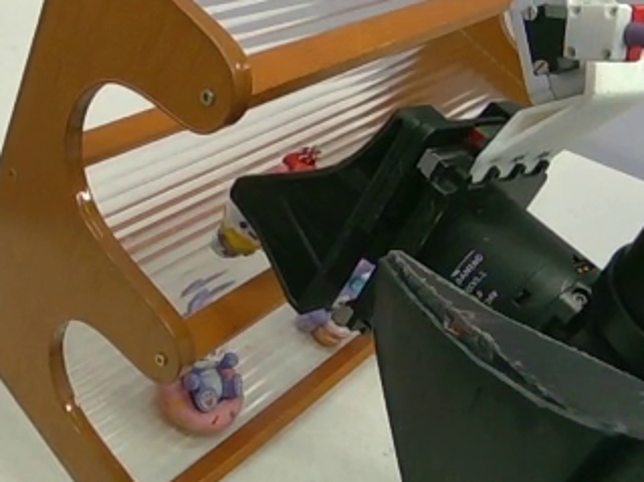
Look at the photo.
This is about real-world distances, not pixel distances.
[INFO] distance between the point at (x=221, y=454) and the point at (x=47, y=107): 26.2cm
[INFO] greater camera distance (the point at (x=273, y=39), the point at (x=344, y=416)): the point at (x=344, y=416)
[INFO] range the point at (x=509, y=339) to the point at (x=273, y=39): 25.5cm
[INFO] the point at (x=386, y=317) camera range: 14.4cm
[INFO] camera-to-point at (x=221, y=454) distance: 51.6cm
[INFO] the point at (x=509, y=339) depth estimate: 10.4cm
